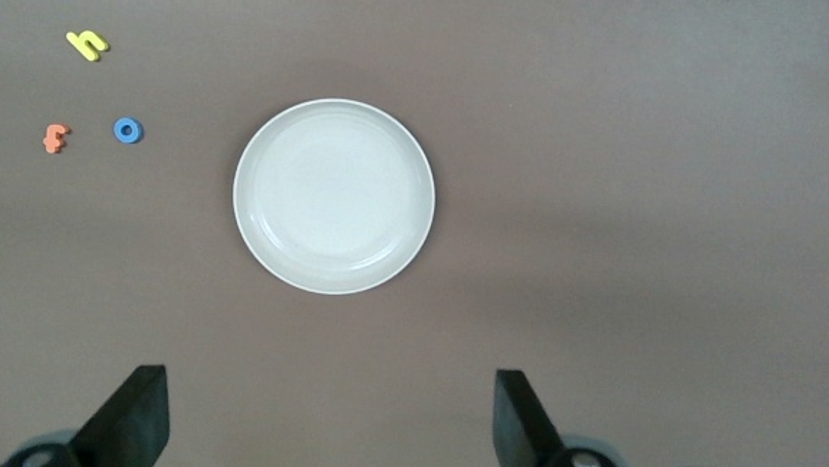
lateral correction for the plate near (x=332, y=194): left
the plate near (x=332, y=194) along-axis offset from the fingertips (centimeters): 40.5
